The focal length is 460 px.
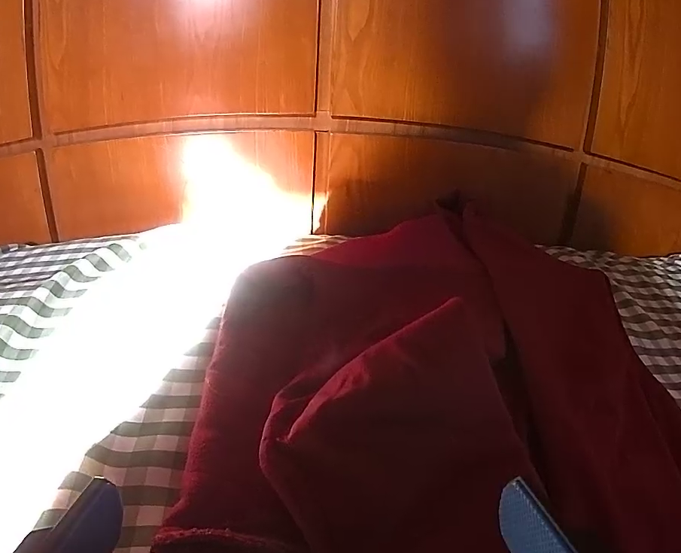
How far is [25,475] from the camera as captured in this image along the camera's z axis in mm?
210

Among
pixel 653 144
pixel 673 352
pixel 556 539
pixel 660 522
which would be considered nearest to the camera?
pixel 556 539

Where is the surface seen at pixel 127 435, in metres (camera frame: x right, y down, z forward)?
(-0.131, 0.095, 0.251)

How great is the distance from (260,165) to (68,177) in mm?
266

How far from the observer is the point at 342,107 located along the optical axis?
21.46 inches

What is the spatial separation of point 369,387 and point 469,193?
0.459 m

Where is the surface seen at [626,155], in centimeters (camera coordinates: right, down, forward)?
(42.7, -19.7, 58.4)

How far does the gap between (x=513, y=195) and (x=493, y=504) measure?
0.510 metres

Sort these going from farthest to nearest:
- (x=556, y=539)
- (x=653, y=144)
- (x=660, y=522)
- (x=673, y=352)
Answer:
1. (x=653, y=144)
2. (x=673, y=352)
3. (x=660, y=522)
4. (x=556, y=539)

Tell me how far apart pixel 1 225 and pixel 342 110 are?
51.2 cm

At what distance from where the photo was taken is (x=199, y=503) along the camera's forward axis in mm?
194

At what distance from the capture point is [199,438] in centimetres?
24.1

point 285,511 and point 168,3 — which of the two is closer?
point 285,511

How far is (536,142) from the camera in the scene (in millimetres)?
580

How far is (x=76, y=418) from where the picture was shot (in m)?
0.259

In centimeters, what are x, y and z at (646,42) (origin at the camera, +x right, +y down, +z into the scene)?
(44.2, -35.8, 50.0)

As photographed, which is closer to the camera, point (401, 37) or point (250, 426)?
point (250, 426)

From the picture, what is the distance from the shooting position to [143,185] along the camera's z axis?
56.4cm

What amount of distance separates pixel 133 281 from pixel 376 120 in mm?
342

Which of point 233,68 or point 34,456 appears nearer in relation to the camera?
point 34,456

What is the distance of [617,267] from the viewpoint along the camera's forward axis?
1.893ft

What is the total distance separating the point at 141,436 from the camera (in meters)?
0.251

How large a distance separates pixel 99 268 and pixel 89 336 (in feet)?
0.426
